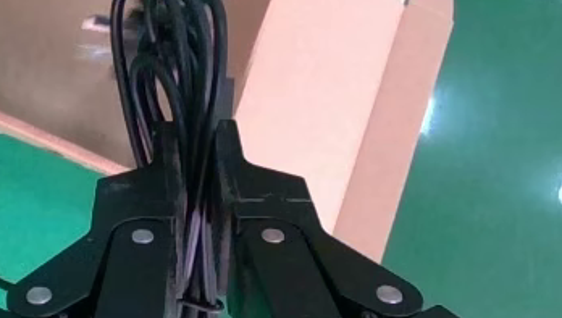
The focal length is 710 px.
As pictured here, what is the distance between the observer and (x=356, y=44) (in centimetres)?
57.1

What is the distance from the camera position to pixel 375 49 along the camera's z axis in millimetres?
594

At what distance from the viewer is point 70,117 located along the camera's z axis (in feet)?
1.411

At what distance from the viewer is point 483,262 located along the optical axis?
2.303 feet

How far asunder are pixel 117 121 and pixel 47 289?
36.0 centimetres

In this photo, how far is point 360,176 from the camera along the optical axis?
23.27 inches

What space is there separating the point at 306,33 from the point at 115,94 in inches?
5.96

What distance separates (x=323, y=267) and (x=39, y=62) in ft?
1.143

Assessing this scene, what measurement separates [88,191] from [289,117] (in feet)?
0.519

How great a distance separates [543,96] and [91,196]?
49.1 centimetres

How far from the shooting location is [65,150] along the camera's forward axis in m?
0.394

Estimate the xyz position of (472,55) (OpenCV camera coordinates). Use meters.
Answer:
(0.169, -0.094, 0.676)

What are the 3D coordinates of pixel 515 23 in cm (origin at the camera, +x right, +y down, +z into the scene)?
(21.8, -12.9, 71.3)

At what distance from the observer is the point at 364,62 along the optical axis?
1.911ft

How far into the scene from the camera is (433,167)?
650mm

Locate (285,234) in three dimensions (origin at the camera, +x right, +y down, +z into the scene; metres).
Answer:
(0.000, 0.012, 0.118)

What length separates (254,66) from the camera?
1.576 ft

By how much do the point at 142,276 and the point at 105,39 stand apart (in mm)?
363
